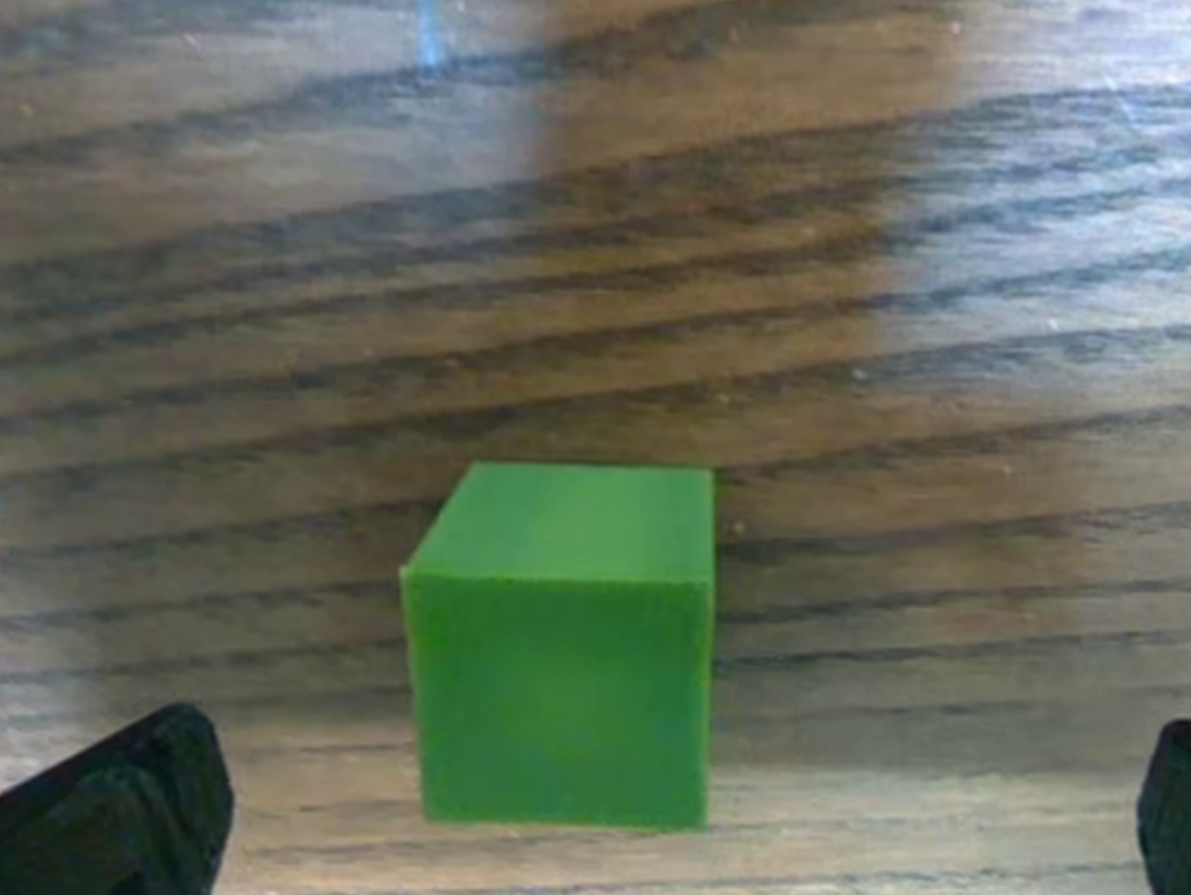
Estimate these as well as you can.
depth from camera for the green cube
In centimetres, please. Don't use digits. eight centimetres
